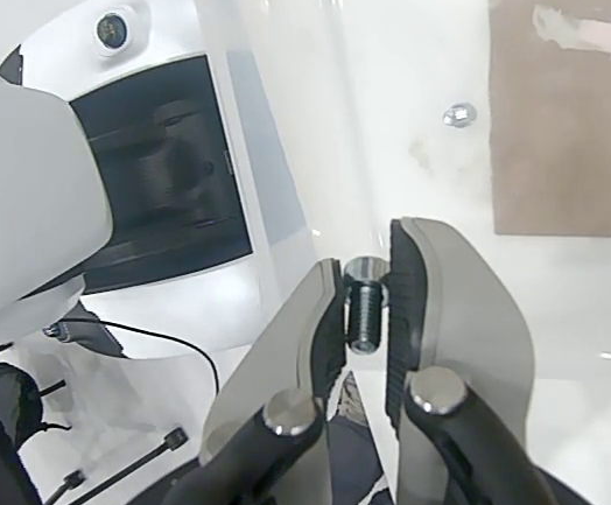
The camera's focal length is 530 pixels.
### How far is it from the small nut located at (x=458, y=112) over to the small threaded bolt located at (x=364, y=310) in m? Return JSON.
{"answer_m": 0.188}

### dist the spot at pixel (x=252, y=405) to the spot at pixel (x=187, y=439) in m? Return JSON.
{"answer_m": 1.667}

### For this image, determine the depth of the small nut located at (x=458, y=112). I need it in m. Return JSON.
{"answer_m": 0.267}

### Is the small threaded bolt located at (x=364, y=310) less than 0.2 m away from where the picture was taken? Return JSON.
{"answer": true}

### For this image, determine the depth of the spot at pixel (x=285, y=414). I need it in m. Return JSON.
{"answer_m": 0.084}

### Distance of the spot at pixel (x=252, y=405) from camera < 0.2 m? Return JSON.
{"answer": true}

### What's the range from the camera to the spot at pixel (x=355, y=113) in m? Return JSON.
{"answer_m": 0.300}

